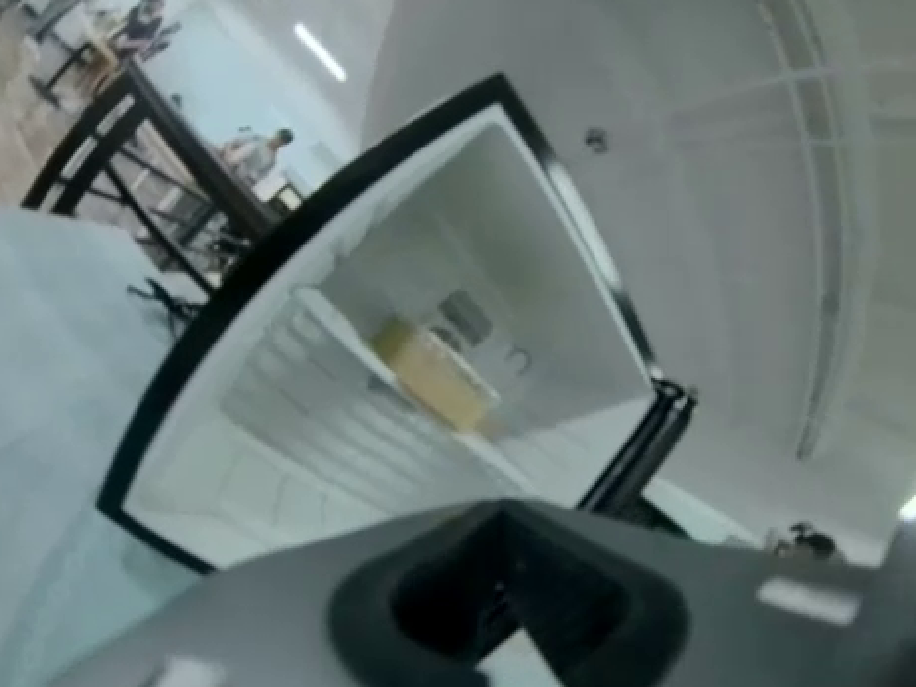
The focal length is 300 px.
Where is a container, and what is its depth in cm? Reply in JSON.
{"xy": [434, 377], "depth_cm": 24.6}
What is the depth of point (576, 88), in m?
1.81
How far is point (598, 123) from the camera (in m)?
1.95
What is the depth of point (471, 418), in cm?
27.2
